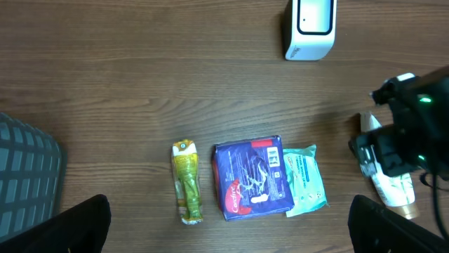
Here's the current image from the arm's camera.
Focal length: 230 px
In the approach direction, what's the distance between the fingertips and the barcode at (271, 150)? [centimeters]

Only counting the approach direction, the barcode at (271, 150) is forward of the fingertip plane by 26.7 centimeters.

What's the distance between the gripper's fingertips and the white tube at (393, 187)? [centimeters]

The gap from the gripper tips to the white tube at (393, 187) is around 44.4 centimeters.

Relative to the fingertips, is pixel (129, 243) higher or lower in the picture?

Pixel (129, 243) is lower in the picture.

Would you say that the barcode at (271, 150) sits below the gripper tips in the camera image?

No.

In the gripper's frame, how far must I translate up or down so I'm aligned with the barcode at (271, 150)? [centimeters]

The TCP, moving up or down in the gripper's frame to center on the barcode at (271, 150), needs to go 13.8 centimeters down.

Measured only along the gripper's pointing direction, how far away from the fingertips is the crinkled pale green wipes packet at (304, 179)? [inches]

Along the gripper's pointing direction, the crinkled pale green wipes packet at (304, 179) lies ahead of the fingertips by 10.4 inches.

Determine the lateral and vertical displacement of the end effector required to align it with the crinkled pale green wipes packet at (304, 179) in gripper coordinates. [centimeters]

Aligning the claw with the crinkled pale green wipes packet at (304, 179) in the gripper's frame takes 14.6 centimeters to the right and 19.9 centimeters down.

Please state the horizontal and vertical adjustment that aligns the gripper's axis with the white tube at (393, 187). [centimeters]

To line the gripper up with the white tube at (393, 187) in its own frame, it should move 30.5 centimeters to the right and 20.5 centimeters down.

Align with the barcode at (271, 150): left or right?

Relative to the gripper, the barcode at (271, 150) is on the right.

